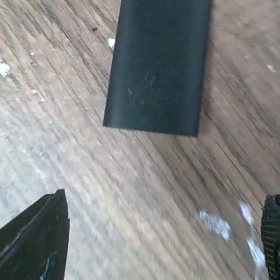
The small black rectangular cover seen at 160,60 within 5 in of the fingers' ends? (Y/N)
Y.
